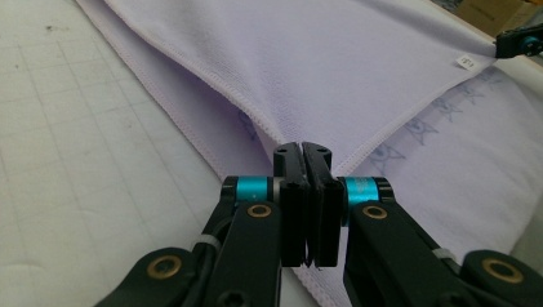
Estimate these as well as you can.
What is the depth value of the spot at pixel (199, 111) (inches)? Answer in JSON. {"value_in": 6.7}
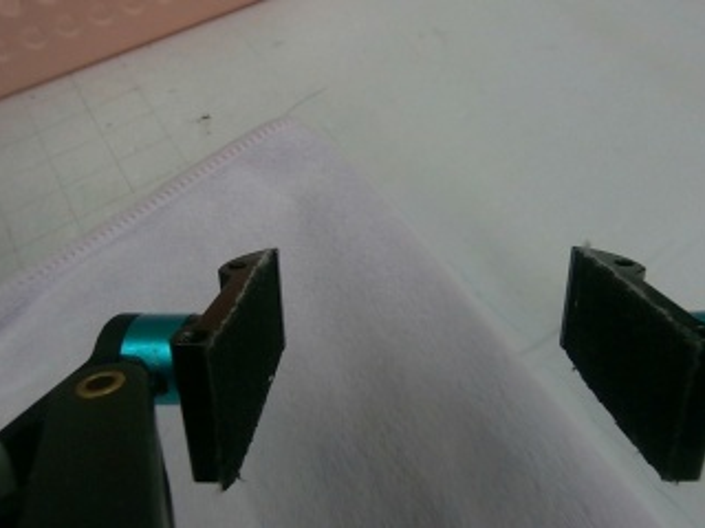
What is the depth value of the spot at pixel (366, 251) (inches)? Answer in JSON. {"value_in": 6.8}
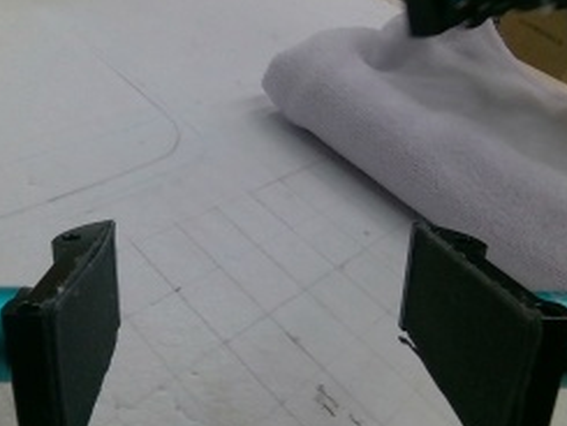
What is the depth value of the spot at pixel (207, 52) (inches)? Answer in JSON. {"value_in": 11.9}
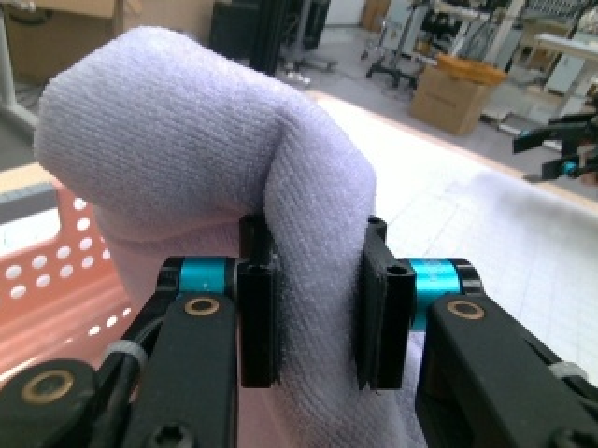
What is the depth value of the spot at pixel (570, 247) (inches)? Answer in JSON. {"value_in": 20.1}
